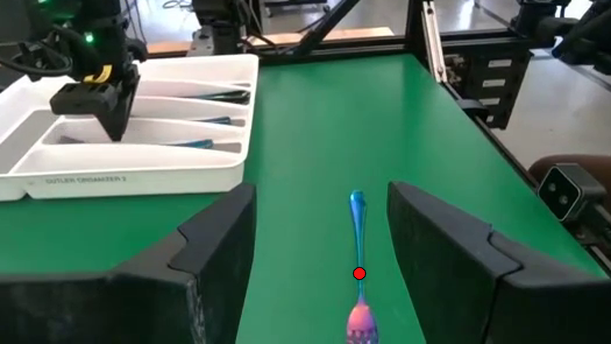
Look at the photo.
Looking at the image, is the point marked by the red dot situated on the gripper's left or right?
right
